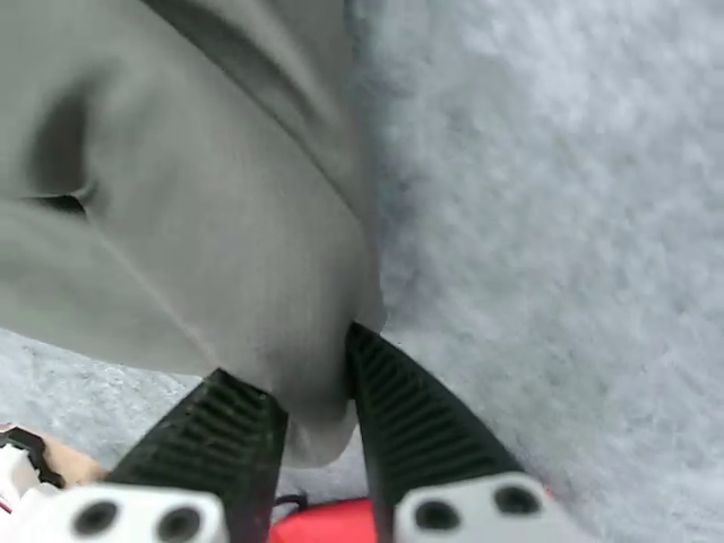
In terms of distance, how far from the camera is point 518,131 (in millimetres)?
153

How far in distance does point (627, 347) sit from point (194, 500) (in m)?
0.17

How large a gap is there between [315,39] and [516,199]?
79 millimetres

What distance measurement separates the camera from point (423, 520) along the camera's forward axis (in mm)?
76

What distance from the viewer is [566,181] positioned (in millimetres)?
160

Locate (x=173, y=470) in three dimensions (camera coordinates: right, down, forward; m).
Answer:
(-0.029, 0.033, 0.084)

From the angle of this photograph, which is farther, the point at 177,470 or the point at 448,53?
the point at 448,53

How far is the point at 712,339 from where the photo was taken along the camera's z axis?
18.5 cm

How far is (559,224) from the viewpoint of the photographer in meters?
0.17

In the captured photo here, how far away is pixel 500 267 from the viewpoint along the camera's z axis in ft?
0.59

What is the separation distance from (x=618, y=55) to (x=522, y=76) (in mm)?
25

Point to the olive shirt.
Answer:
(171, 204)

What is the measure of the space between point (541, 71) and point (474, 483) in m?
0.11

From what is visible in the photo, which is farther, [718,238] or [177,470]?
[718,238]

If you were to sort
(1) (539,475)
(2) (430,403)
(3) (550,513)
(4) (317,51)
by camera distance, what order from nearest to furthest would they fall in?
(3) (550,513) → (2) (430,403) → (4) (317,51) → (1) (539,475)

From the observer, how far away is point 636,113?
147mm

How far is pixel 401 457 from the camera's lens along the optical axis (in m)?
0.09

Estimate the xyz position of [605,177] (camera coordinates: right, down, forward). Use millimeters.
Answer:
(76, -27, 158)
